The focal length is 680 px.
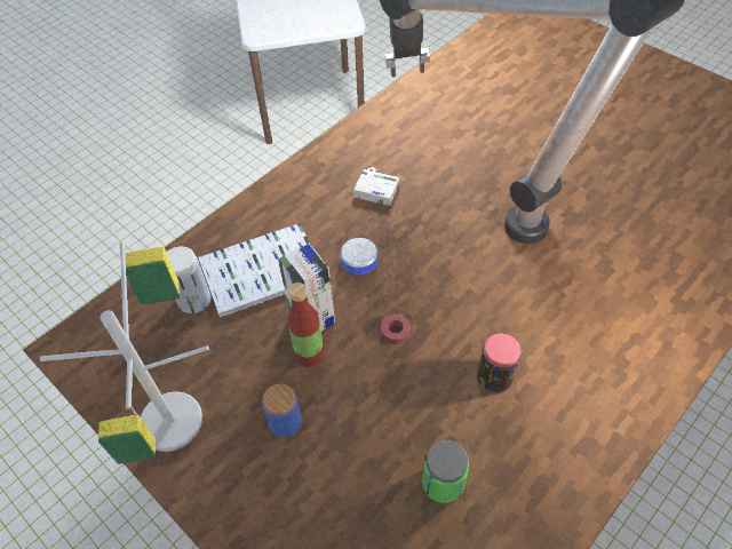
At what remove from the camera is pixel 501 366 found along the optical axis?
4.111 feet

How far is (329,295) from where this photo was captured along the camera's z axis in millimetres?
1354

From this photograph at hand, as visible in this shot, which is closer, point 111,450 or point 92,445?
point 111,450

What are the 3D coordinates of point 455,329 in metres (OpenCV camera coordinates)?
(0.189, 0.117, 1.425)

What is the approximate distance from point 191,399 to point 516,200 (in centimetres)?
80.2

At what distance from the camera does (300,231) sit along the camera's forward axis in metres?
1.578

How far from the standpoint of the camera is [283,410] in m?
1.210

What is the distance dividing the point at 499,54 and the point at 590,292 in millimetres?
860

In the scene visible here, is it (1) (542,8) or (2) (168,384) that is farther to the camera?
(2) (168,384)

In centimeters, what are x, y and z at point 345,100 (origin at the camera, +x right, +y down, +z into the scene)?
(-8.5, -73.7, 286.2)

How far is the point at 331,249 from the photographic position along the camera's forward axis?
156.3 centimetres

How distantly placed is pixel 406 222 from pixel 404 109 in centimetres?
40.9

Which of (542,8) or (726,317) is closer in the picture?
(542,8)

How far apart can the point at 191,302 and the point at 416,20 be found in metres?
0.764

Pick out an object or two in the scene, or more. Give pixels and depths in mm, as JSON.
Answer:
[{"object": "jar", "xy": [189, 280], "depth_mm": 1375}, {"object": "can", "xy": [359, 255], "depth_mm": 1506}, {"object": "sponge", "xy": [151, 276], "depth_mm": 1180}]

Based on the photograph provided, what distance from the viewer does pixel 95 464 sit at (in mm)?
1932

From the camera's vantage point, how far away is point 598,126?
1.788 metres

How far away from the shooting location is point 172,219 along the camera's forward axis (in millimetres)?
2486
